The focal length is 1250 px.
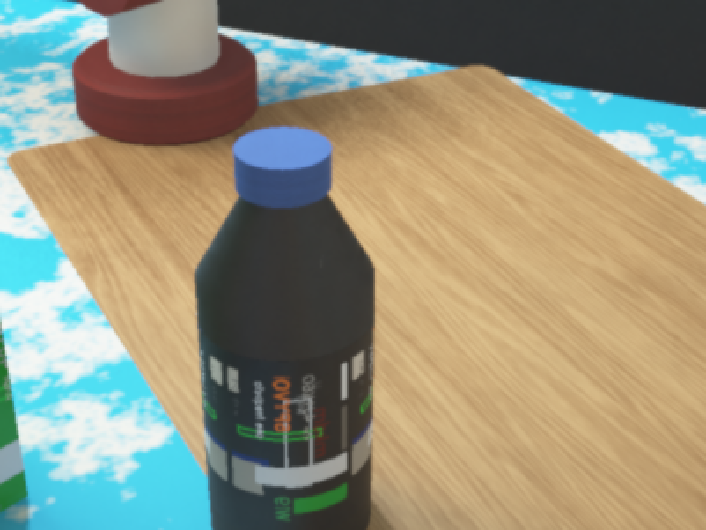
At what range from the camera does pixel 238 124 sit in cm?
73.8

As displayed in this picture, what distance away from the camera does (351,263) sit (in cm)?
39.6

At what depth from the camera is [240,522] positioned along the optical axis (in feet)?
1.421

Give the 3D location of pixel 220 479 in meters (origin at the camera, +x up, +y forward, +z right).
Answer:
(-0.072, 0.431, -0.044)

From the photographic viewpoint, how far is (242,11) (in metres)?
1.091

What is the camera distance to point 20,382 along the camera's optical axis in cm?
53.2

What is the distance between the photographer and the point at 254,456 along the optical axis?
415 mm

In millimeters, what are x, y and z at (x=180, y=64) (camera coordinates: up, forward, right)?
(115, 721, -98)

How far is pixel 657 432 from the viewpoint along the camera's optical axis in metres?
0.501

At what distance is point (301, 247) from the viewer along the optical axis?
38.6cm
